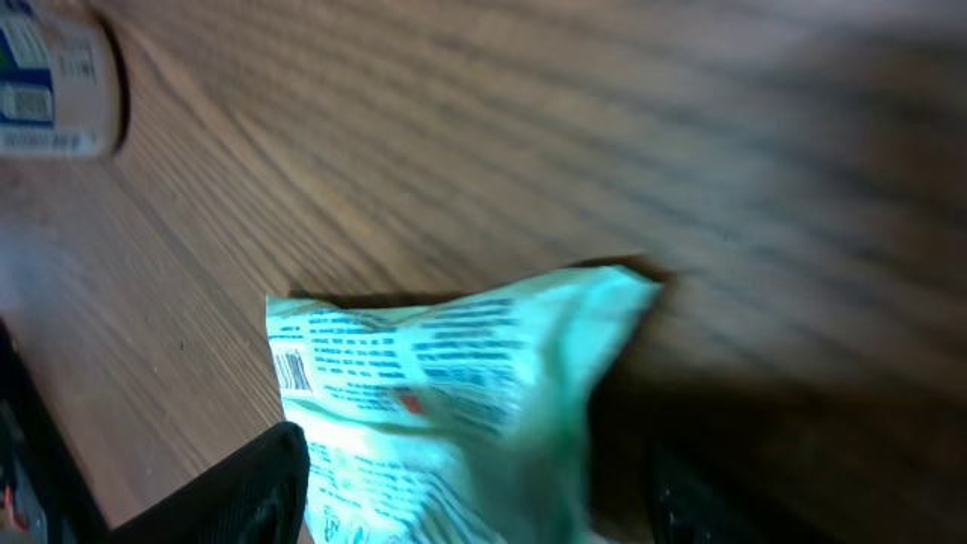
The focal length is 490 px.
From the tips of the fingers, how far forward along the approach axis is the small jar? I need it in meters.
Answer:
around 0.144 meters
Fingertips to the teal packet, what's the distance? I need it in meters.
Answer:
around 0.021 meters
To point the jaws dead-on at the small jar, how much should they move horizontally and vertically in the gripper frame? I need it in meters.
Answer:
left: 0.177 meters, up: 0.052 meters
